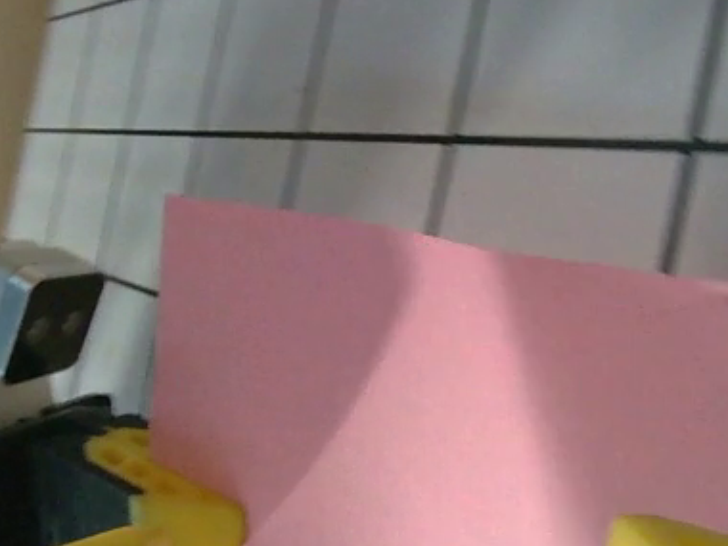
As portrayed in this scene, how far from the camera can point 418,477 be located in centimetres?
21.7

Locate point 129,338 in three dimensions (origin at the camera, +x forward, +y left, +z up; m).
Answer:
(0.478, 0.148, -0.041)

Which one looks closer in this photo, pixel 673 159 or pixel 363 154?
pixel 673 159

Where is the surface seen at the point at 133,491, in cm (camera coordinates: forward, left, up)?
(24.7, 7.6, -7.2)

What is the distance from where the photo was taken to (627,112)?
251 mm

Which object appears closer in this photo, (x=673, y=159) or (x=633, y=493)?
(x=633, y=493)

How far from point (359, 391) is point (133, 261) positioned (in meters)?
0.30

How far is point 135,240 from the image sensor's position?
0.49m

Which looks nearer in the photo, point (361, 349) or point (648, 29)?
point (361, 349)

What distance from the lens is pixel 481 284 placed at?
0.661 ft

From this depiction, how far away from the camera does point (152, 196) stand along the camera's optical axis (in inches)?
19.07

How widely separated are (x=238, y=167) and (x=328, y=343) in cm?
21.2

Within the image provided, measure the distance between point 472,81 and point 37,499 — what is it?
0.23 metres

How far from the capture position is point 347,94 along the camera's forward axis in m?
0.36

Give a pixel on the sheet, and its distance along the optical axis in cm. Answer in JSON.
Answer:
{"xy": [483, 426], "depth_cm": 20.5}

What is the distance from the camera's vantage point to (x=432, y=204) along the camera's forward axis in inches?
12.12

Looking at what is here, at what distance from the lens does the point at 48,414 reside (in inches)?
11.31

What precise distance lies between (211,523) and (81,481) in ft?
0.15
